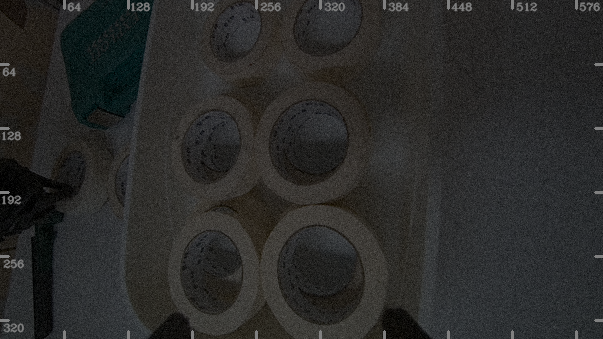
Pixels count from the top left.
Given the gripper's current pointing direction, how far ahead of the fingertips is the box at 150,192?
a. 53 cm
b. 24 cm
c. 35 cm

b

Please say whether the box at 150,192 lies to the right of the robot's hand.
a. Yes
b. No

b

